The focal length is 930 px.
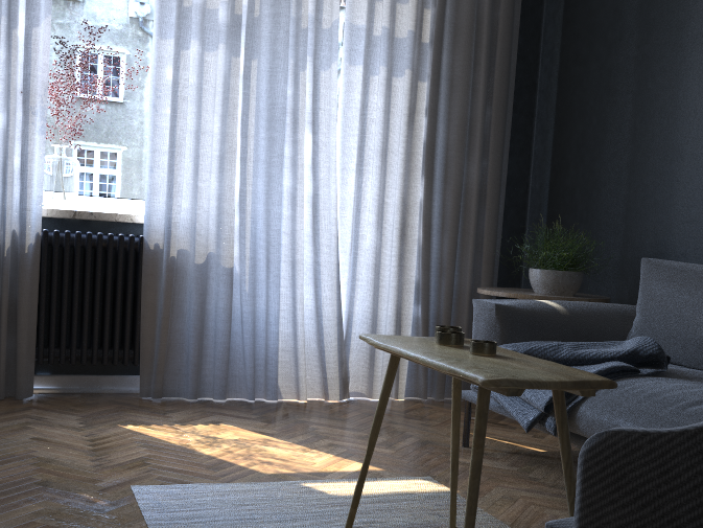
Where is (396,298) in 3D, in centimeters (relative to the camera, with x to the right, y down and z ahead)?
(23, 17, 464)

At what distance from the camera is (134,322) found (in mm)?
4306

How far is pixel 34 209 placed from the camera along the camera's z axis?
404 centimetres

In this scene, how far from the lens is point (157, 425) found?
3.70m

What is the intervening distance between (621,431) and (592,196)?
11.3 feet

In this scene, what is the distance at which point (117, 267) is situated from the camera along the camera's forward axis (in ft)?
13.8

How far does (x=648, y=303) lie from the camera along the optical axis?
3456 mm

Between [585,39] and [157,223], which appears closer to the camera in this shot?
[157,223]

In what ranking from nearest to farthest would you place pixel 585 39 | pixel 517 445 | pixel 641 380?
pixel 641 380
pixel 517 445
pixel 585 39

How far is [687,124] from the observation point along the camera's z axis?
3.89m

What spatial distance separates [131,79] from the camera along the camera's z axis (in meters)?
4.53

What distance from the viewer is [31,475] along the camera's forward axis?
2865mm

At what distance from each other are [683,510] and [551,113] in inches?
156

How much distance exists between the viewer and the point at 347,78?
448cm

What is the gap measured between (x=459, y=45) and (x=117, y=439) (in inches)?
101

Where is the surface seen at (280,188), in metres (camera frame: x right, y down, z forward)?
(-0.33, -0.35, 4.34)

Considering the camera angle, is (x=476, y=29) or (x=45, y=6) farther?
(x=476, y=29)

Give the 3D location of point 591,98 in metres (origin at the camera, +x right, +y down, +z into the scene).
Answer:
(1.18, -0.81, 4.56)

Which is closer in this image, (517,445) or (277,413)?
(517,445)

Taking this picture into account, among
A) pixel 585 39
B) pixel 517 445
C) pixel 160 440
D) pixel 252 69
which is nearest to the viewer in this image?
pixel 160 440

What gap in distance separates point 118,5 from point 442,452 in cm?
262

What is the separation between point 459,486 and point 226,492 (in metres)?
0.78

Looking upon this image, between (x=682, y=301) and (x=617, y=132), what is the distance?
1304mm
